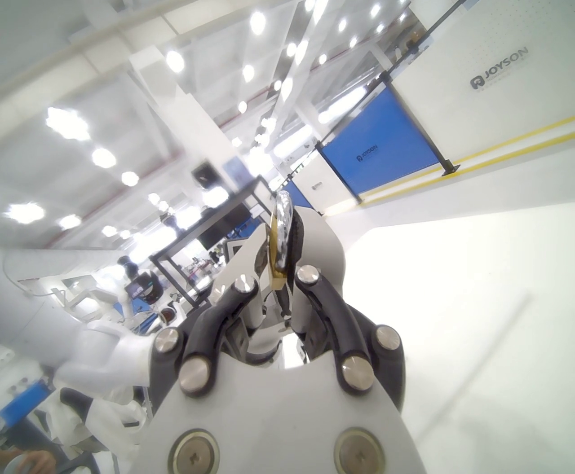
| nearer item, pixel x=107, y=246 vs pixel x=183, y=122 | pixel x=183, y=122 |
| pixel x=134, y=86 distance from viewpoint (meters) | 2.71 |
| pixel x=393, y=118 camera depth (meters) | 2.12 |
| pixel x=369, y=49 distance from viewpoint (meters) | 4.85 |
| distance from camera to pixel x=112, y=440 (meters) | 1.06 |
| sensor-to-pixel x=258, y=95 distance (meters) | 4.50 |
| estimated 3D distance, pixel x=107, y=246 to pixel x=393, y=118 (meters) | 6.60 |
